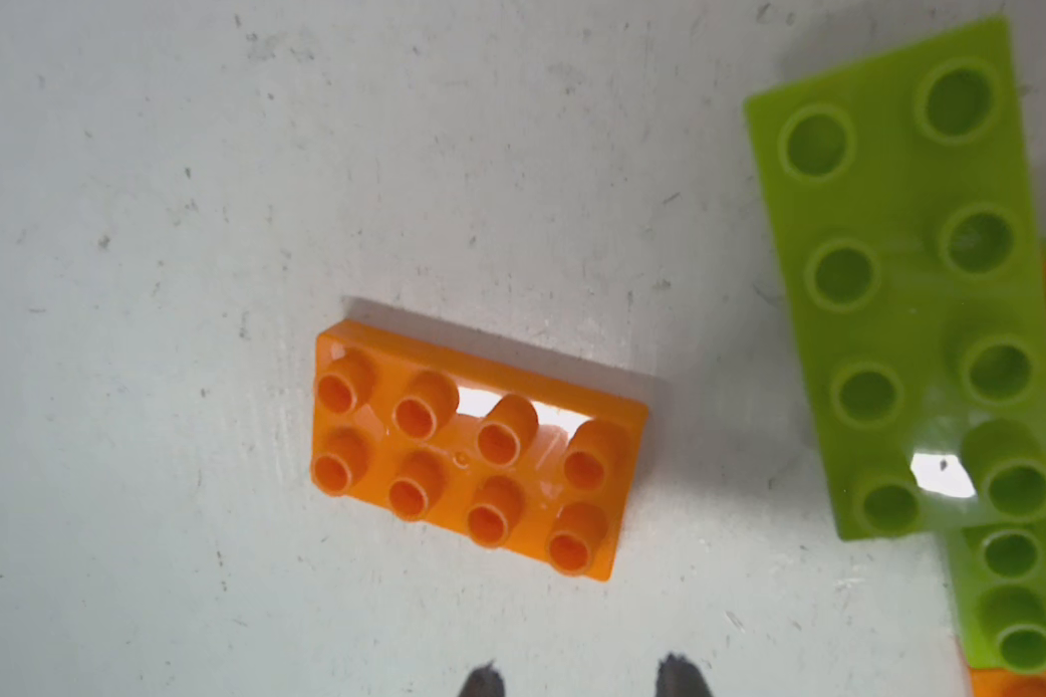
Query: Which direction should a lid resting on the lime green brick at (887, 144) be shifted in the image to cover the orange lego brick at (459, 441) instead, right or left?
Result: left
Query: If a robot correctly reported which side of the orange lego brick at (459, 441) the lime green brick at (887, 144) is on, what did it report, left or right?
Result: right
